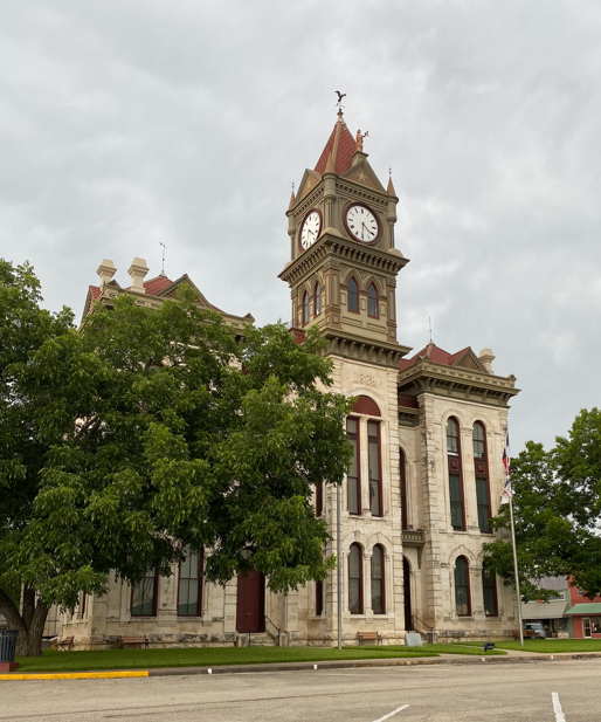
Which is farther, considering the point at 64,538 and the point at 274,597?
the point at 274,597

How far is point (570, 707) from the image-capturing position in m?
10.8

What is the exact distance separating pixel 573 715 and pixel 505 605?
103 ft

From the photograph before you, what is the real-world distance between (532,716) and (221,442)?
506 inches

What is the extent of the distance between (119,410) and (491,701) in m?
14.0

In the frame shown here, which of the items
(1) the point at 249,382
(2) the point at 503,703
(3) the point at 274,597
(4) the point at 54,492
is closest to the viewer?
(2) the point at 503,703

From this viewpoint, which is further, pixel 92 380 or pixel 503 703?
pixel 92 380

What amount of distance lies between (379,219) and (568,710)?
1284 inches

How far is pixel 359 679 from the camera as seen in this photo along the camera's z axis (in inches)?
653

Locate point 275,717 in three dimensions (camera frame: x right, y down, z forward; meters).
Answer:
(-0.34, 4.84, 9.91)

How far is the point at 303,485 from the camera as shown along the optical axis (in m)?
22.2

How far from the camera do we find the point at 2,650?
1797 centimetres

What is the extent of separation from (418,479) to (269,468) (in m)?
19.9

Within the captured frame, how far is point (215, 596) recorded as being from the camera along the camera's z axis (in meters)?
30.6

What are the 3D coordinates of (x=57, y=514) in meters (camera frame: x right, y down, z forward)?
(-6.08, 3.84, 18.28)

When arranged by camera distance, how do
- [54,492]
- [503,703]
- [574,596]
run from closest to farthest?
[503,703], [54,492], [574,596]

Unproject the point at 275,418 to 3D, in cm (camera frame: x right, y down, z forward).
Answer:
(-72, 164, 2083)

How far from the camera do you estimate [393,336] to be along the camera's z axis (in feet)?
127

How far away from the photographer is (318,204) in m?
39.8

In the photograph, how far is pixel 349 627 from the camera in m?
32.9

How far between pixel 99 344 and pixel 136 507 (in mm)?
5488

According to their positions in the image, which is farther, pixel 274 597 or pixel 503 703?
pixel 274 597

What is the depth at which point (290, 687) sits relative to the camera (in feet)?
47.7
